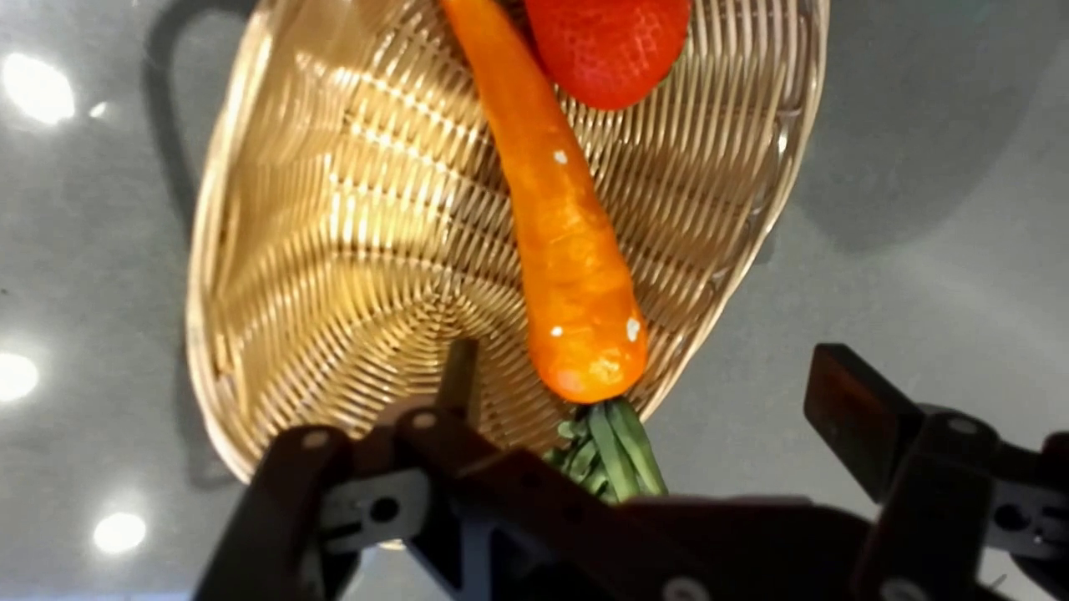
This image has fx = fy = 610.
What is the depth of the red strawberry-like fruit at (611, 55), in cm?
17.3
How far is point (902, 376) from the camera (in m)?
0.39
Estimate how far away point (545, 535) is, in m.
0.08
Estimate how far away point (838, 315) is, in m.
0.33
